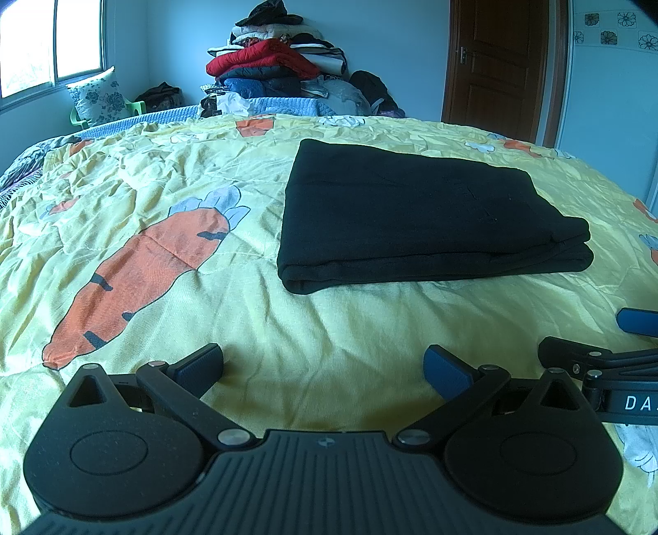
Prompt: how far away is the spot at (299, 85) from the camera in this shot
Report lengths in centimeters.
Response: Looking through the camera, the spot at (299, 85) is about 155.0 centimeters away.

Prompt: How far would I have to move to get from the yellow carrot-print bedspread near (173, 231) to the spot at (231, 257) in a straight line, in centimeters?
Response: Measured in 3D, the distance from the yellow carrot-print bedspread near (173, 231) to the spot at (231, 257) is 7.8 centimeters.

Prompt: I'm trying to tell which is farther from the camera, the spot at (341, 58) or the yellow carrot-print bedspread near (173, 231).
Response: Between the spot at (341, 58) and the yellow carrot-print bedspread near (173, 231), the one lying at greater depth is the spot at (341, 58).

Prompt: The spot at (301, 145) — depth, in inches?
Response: The z-distance from the camera to the spot at (301, 145) is 12.8 inches.

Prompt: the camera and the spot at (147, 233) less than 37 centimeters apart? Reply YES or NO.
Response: YES

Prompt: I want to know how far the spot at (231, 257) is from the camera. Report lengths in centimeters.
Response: From the viewpoint of this photo, the spot at (231, 257) is 21.1 centimeters away.

